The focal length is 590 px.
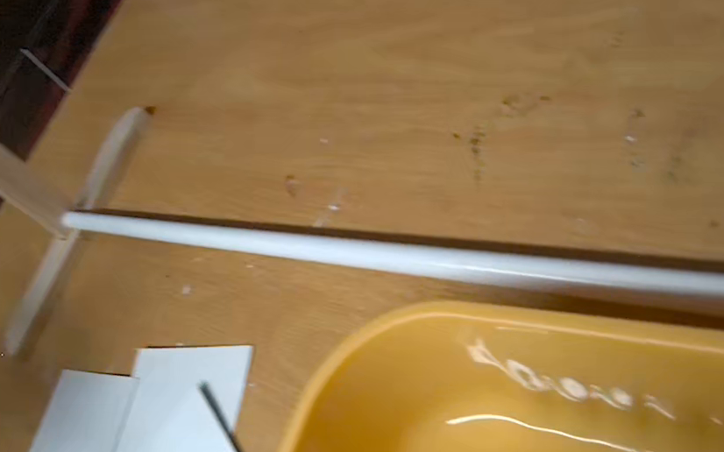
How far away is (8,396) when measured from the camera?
41.1 centimetres

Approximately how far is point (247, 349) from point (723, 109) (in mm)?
238

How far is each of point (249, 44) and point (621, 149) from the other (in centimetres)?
31.4

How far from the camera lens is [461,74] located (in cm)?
35.0

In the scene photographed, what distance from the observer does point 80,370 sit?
383 millimetres

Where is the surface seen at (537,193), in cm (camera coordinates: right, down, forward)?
(7.8, -1.1, 28.4)

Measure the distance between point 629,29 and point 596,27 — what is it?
16 mm

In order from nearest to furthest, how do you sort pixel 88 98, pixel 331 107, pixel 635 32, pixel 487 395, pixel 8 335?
1. pixel 487 395
2. pixel 635 32
3. pixel 331 107
4. pixel 8 335
5. pixel 88 98

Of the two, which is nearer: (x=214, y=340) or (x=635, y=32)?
(x=635, y=32)

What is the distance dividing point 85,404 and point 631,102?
0.348 m

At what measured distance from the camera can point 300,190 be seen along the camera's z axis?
36.6cm

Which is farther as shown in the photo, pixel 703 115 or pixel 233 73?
pixel 233 73

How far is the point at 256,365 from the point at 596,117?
0.651ft

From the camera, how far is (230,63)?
49.3cm

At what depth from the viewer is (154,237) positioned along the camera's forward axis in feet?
1.336

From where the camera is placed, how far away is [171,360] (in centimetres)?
34.2

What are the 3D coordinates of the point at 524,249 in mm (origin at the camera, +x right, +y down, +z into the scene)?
(70, 12, 271)

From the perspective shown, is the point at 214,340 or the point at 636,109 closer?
the point at 636,109

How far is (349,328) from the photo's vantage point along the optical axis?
0.293 meters

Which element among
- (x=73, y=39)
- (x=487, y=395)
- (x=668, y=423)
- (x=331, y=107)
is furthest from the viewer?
(x=73, y=39)

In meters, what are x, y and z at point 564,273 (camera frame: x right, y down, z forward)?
(0.081, 0.020, 0.250)

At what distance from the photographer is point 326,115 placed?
0.391 metres

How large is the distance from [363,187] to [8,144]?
1.828 ft
